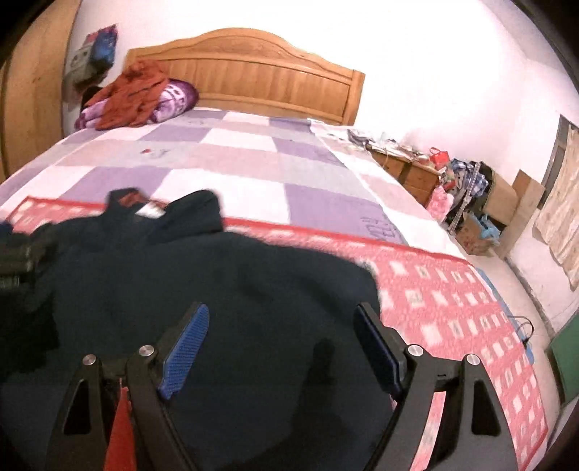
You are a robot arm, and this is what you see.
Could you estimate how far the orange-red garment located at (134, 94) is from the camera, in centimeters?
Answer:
Roughly 80.8cm from the viewpoint.
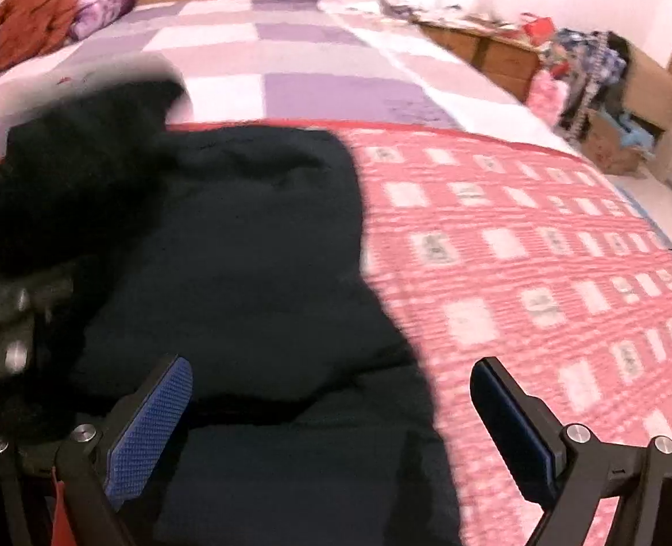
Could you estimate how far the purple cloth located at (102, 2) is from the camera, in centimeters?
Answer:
Roughly 79.3cm from the viewpoint.
